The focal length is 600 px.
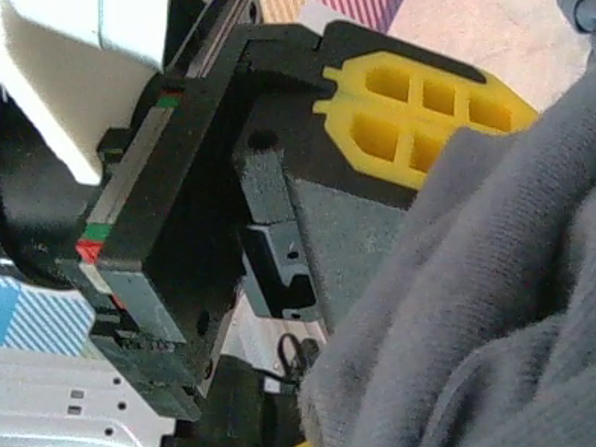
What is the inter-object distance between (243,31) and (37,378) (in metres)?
0.346

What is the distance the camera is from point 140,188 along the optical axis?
0.361 feet

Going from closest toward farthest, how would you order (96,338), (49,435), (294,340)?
(96,338) → (49,435) → (294,340)

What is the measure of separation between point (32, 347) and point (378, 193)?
2.327 ft

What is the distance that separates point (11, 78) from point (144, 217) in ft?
0.103

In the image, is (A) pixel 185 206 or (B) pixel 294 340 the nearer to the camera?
(A) pixel 185 206

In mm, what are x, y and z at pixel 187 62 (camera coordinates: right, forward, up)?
(-25, 141, 37)

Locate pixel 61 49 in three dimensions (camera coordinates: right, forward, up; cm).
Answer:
(-4.1, 11.1, 3.1)

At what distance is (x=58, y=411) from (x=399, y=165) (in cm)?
36.4

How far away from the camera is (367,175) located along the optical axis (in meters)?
0.110

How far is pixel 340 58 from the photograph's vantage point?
0.131 metres

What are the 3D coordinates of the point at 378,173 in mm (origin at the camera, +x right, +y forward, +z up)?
(15, 111, 9)

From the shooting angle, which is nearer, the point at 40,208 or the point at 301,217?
the point at 301,217

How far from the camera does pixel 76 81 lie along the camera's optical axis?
0.381ft

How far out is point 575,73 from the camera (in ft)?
1.215

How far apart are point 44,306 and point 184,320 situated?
65.4 centimetres

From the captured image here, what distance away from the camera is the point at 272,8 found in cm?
63.6

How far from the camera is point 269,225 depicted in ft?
0.416

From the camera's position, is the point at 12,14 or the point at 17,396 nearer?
the point at 12,14

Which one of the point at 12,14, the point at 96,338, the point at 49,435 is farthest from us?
the point at 49,435

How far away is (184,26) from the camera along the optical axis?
14.0cm

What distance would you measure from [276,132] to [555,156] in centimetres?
6.2

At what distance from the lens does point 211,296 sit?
0.408 ft
